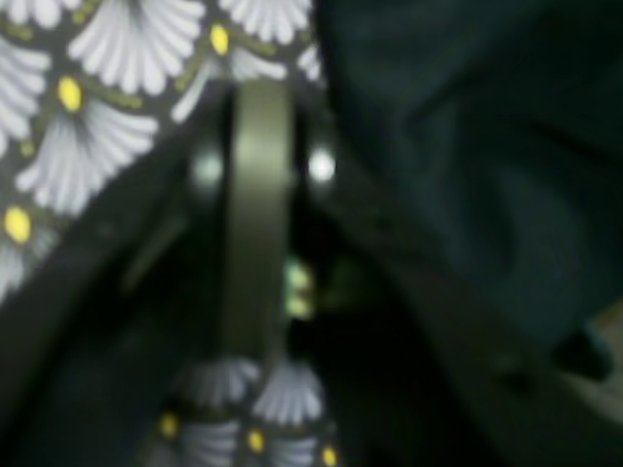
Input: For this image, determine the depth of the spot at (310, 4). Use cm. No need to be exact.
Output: 16 centimetres.
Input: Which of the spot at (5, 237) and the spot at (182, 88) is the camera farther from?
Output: The spot at (182, 88).
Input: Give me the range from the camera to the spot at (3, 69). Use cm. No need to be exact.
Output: 12 centimetres.
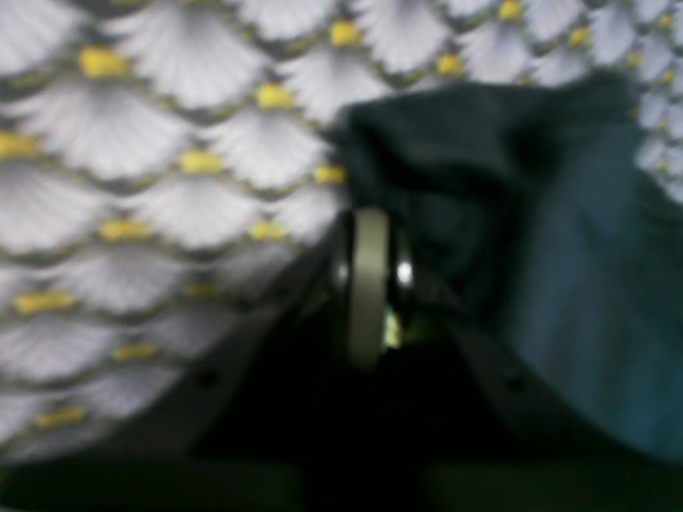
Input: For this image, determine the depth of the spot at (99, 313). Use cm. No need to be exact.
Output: 11 centimetres.
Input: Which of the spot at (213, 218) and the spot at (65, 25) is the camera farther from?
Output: The spot at (213, 218).
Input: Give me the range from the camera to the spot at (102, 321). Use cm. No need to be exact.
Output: 11 centimetres.
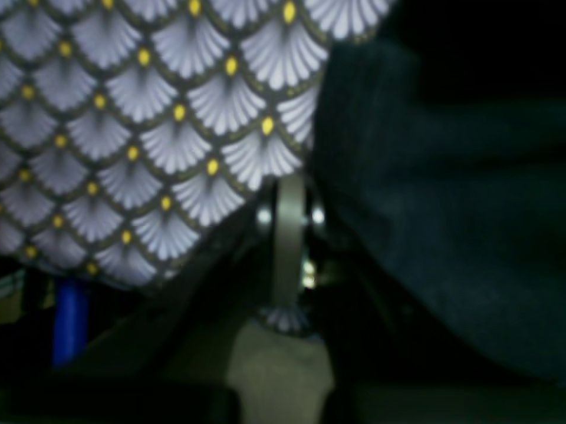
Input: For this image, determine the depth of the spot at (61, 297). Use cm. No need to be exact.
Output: 24 centimetres.
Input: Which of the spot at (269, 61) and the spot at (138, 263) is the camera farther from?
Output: The spot at (138, 263).
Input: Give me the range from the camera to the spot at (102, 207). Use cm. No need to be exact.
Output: 15 centimetres.
